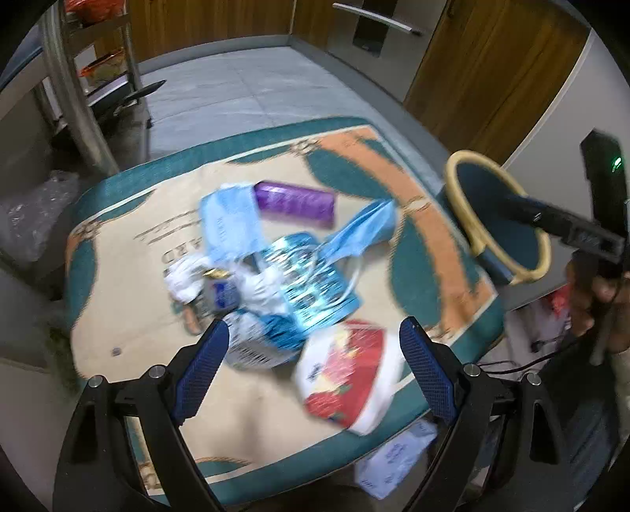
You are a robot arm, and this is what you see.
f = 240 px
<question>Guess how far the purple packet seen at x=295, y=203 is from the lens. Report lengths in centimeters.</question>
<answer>about 24.3 cm</answer>
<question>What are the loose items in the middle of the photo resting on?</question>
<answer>They are on a table with a beige cover that has a green border.</answer>
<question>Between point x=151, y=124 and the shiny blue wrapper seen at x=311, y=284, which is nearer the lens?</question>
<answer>the shiny blue wrapper seen at x=311, y=284</answer>
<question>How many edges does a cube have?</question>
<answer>A cube has 12 edges.</answer>
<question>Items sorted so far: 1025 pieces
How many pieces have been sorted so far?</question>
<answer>So far, 1025 pieces have been sorted.</answer>
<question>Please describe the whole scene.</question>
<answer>A two-fingered gripper reaches over a table holding a pile of wrappers, crumpled packaging and a white and red container. A person's hand holds a black device at the right, next to a bin with a yellowish rim. Wooden cabinet fronts and a grey tiled floor are visible behind the table.</answer>
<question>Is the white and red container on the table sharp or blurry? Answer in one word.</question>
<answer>Blurry</answer>
